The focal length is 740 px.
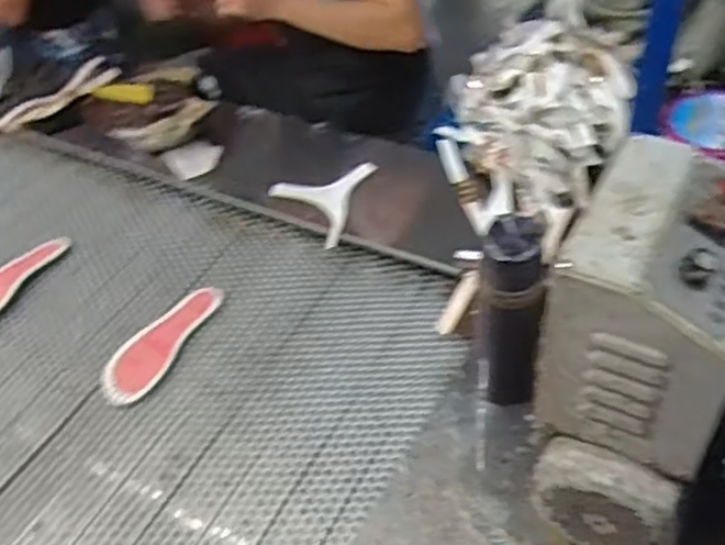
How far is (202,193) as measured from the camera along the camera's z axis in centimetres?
126.4

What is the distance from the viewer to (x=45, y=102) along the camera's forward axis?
4.918 ft

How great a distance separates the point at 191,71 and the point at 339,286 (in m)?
0.597

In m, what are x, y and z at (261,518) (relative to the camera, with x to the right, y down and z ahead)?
(-0.118, 0.289, 0.868)

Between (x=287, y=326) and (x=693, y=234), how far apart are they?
2.092ft

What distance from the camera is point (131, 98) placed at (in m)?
1.342

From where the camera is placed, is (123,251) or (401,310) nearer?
(401,310)

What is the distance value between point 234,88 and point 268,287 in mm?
714

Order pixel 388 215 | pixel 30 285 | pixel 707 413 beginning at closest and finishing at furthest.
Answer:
pixel 707 413 < pixel 30 285 < pixel 388 215

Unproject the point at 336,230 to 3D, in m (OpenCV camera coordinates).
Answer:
(-0.040, -0.065, 1.141)

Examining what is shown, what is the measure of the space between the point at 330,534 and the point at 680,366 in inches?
18.41

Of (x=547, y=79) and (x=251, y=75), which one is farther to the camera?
(x=251, y=75)

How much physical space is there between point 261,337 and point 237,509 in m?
0.260

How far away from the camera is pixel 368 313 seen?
106.7 centimetres

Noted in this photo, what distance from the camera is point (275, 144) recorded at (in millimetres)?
1376

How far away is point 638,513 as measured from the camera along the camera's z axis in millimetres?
639

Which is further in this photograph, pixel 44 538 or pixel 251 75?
pixel 251 75

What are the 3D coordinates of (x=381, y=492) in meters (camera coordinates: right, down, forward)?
(0.023, 0.261, 0.874)

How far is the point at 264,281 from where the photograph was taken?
1131mm

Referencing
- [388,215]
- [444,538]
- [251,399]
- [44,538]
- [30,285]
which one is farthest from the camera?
[388,215]

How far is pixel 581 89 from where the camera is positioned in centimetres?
115.0

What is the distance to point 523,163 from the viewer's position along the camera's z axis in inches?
44.71

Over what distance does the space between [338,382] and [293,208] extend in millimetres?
334
